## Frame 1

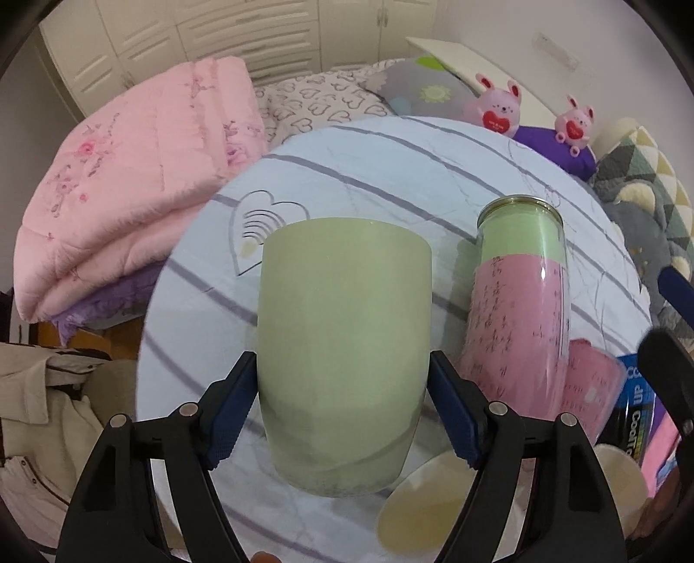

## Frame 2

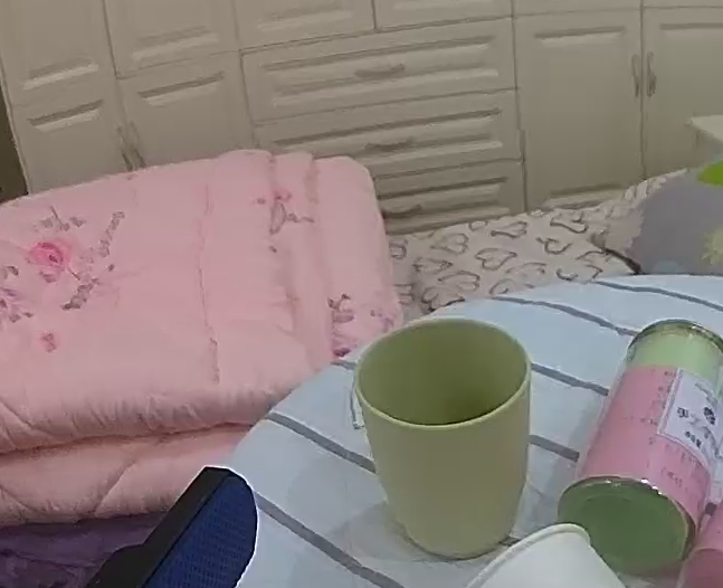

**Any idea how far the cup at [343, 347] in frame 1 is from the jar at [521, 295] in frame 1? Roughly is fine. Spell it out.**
Ten centimetres.

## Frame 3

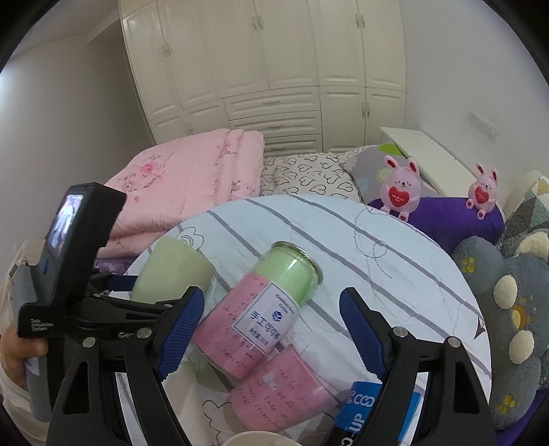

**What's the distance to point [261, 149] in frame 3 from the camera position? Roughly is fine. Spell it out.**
One hundred twenty centimetres.

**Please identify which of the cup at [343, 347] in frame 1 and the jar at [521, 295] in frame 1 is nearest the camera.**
The cup.

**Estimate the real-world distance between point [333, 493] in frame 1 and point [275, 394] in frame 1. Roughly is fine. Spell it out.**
Five centimetres.

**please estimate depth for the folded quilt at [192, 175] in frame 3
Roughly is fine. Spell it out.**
Eighty-seven centimetres.

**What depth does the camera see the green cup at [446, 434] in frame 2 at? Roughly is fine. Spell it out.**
Twenty-seven centimetres.

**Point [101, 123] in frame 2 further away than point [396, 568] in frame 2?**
Yes.

